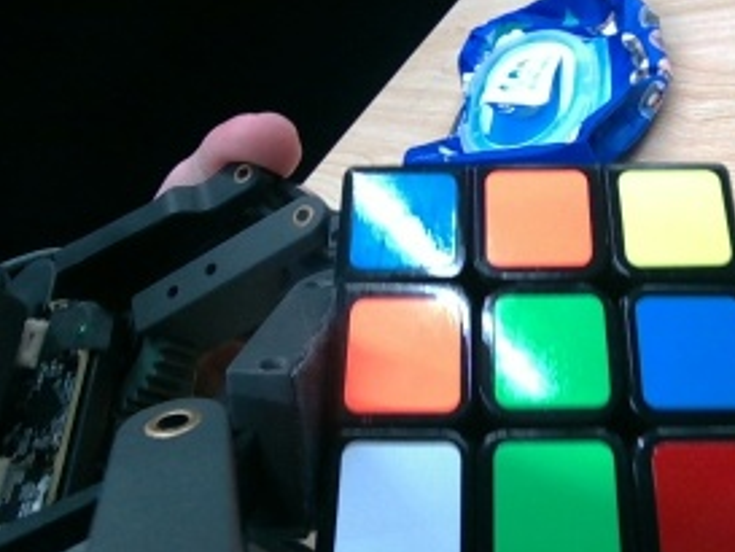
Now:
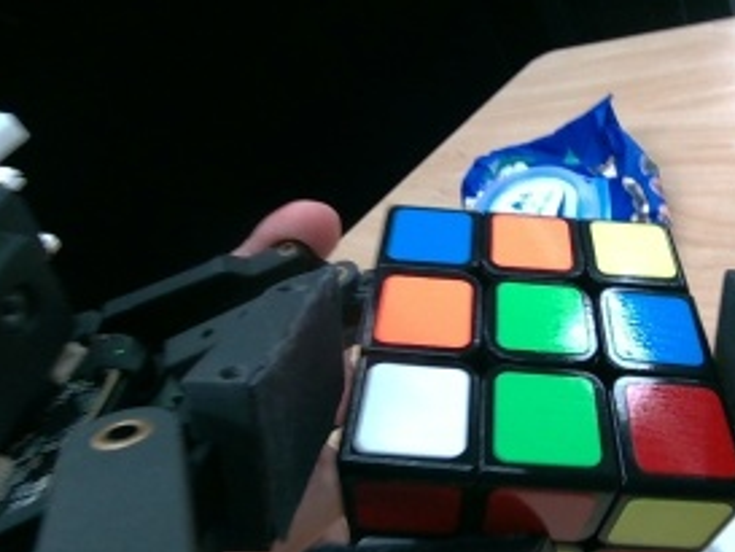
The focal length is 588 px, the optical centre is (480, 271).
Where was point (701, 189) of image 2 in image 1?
[705, 38]
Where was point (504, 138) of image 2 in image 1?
[501, 6]
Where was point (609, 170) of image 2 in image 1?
[609, 28]
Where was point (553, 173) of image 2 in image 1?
[550, 37]
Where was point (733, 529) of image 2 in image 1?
hidden
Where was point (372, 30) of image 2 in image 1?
out of view
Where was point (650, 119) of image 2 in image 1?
out of view
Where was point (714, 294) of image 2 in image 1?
[715, 147]
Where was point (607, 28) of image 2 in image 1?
out of view
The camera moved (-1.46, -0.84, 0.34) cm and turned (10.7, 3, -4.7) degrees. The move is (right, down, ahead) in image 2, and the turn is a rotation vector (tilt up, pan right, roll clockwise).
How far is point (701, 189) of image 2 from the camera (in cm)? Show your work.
In image 1: (705, 38)
Lens distortion: small
Without the rotation = (705, 38) rotated by (-10.7, -3, 4.7) degrees = (673, 177)
Parallax in x = 673 - 701 = -28 px
Pixels from centre = 673 - 480 = 193 px
Depth = (focal length × move right - pixels from centre × move ahead) / parallax = (588 × (-1.46) - 193 × 0.34) / (-28) = (-858.48 - 65.62) / (-28) = -924.1 / (-28) = 33.0 cm
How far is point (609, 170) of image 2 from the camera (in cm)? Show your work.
In image 1: (609, 28)
Lens distortion: small
Without the rotation = (609, 28) rotated by (-10.7, -3, 4.7) degrees = (585, 160)
Parallax in x = 585 - 609 = -24 px
Pixels from centre = 585 - 480 = 105 px
Depth = (focal length × move right - pixels from centre × move ahead) / parallax = (588 × (-1.46) - 105 × 0.34) / (-24) = (-858.48 - 35.7) / (-24) = -894.18 / (-24) = 37.3 cm
